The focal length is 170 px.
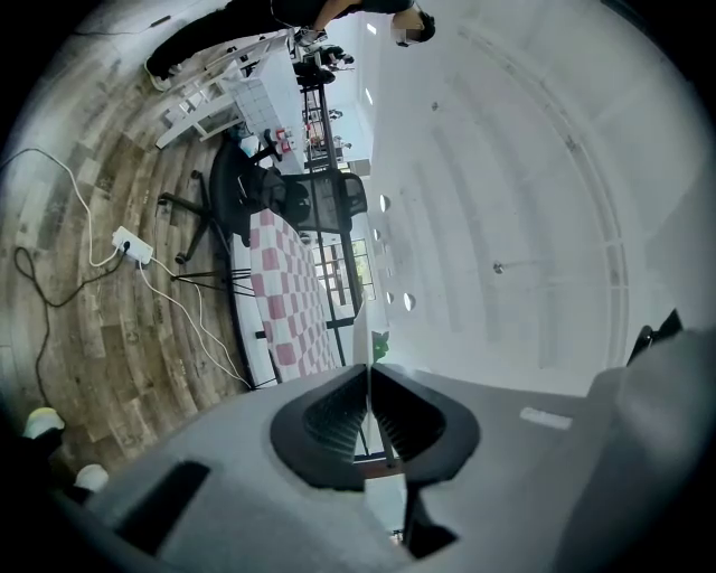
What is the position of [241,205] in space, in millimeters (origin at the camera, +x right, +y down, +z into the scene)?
(-671, -448, 785)

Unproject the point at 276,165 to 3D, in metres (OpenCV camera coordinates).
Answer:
(-0.603, -0.867, 0.999)

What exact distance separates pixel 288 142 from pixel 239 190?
1.404ft

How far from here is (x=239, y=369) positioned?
1168 mm

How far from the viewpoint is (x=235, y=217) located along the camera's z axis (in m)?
0.73

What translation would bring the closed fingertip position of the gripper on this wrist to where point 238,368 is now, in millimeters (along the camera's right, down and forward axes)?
(-1031, 653, 1050)

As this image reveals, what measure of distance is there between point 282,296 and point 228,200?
1.964ft

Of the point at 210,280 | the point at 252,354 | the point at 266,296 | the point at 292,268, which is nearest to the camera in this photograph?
the point at 266,296

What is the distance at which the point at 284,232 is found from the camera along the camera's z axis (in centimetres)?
76.7

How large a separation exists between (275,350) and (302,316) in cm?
24.5

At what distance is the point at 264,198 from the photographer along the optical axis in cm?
87.5

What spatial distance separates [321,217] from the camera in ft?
3.86

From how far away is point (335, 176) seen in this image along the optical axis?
1.19 metres

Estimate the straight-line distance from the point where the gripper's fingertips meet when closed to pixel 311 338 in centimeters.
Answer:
85.2

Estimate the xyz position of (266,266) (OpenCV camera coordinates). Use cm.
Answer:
(-37.0, -7.1, 61.8)

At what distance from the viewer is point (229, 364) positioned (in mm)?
1081

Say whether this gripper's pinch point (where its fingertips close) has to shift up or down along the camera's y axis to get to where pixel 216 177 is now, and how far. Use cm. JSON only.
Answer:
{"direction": "up", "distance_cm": 60.2}

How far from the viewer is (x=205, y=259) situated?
1019 mm

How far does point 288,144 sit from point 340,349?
1.55 metres

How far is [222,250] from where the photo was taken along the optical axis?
3.863 feet

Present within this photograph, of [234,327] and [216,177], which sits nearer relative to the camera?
[216,177]

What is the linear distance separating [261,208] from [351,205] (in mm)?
628

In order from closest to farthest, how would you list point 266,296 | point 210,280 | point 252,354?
point 266,296
point 210,280
point 252,354

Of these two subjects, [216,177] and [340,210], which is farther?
[340,210]

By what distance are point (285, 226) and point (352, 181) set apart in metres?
0.71

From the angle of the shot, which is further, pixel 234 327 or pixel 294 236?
pixel 234 327
